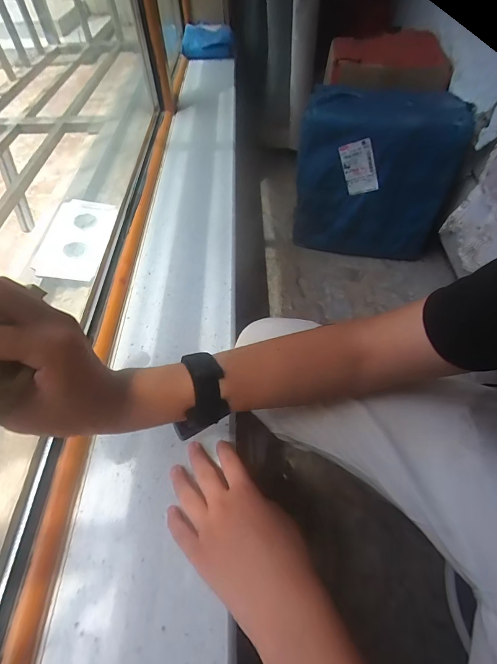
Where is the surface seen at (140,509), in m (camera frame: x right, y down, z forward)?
(-0.104, 0.170, 0.333)

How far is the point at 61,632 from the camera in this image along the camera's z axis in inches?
10.98

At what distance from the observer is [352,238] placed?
1.011 metres

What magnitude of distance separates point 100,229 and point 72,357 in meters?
0.427

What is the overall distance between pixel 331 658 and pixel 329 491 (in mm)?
499

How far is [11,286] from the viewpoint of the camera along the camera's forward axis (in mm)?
213

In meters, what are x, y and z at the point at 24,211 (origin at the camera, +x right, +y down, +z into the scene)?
(-1.008, -0.542, 1.559)

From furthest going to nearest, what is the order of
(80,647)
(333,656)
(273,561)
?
(80,647), (273,561), (333,656)

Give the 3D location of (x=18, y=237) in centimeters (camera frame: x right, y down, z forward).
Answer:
(-109.1, -44.6, 164.6)

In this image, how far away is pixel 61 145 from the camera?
214.8 centimetres

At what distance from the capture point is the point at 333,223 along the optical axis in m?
0.986

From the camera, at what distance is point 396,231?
970 mm

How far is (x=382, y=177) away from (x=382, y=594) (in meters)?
0.863

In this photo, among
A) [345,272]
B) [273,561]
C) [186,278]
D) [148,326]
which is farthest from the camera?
[345,272]

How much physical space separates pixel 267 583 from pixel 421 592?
1.611 ft

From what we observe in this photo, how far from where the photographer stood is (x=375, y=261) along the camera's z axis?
1047 mm

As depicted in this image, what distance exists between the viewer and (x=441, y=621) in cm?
52.7

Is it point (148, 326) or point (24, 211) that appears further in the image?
point (24, 211)

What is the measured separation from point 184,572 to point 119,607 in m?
0.056

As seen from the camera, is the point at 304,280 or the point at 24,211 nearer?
the point at 304,280

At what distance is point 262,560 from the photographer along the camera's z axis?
24.3 centimetres

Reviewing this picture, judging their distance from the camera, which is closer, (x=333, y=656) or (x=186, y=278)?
(x=333, y=656)

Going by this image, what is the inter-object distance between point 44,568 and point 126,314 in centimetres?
29.0
